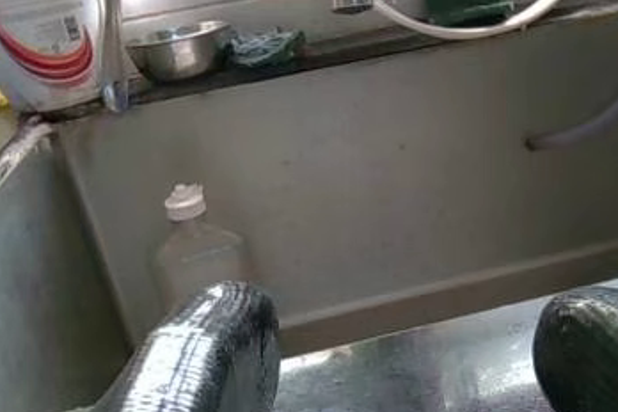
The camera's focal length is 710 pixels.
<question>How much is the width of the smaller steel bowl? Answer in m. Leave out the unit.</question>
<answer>0.039</answer>
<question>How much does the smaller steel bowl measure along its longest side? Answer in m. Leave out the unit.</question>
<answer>0.075</answer>
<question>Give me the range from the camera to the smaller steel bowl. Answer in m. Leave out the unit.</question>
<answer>0.536</answer>
